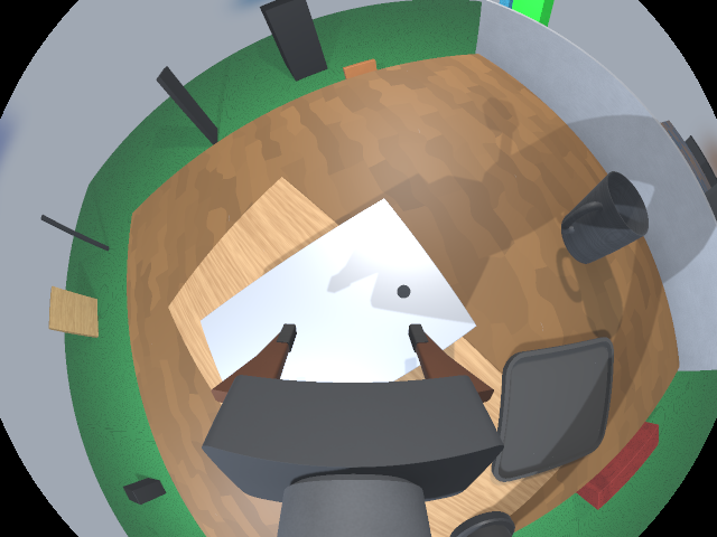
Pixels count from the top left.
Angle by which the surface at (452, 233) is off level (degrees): 0
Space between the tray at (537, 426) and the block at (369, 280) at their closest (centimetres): 7.6
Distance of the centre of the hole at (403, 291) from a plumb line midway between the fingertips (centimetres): 4.6
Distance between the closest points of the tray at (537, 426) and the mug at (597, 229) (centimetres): 10.3
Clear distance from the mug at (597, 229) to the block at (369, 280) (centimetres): 17.8
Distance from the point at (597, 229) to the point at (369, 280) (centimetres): 26.7
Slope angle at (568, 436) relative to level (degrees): 0
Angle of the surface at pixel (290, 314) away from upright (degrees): 90
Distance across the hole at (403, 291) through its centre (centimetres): 1.1
